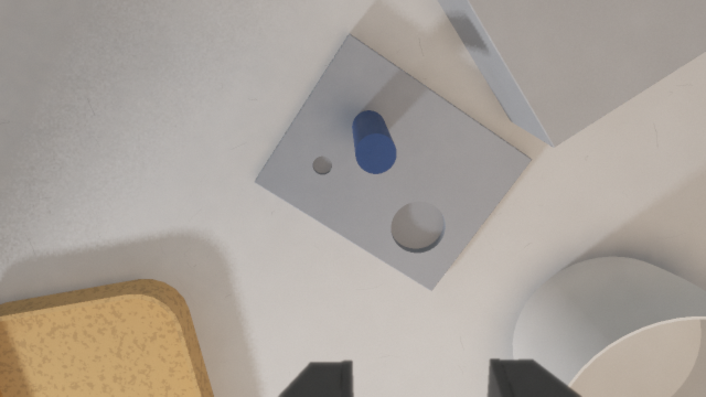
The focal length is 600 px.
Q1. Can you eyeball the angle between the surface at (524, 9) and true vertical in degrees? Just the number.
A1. 90

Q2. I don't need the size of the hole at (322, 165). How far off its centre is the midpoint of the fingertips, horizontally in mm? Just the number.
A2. 25

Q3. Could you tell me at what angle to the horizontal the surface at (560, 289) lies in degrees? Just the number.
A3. 82

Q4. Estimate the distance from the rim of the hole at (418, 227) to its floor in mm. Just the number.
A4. 6

